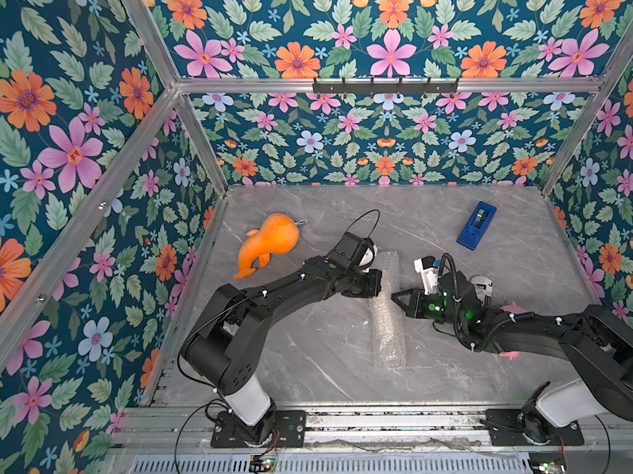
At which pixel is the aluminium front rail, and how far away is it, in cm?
(465, 429), 76.5 cm
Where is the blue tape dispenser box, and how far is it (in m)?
(470, 237), 1.025 m
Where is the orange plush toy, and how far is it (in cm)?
(278, 233), 99.9 cm
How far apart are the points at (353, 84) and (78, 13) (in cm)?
60.0
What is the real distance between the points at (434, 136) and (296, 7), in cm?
54.8
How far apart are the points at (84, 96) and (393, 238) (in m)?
0.836
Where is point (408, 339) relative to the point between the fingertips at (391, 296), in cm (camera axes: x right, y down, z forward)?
4.7, 11.9, 2.2
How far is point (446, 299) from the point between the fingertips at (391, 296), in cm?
19.3
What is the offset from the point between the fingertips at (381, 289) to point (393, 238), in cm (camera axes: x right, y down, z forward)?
4.8, -12.4, 20.5
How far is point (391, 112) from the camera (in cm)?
104.7
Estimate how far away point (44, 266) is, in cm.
56.9
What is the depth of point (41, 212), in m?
0.594
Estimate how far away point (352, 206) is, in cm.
117.9
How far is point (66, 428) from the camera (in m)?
0.639
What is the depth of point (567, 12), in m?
0.819
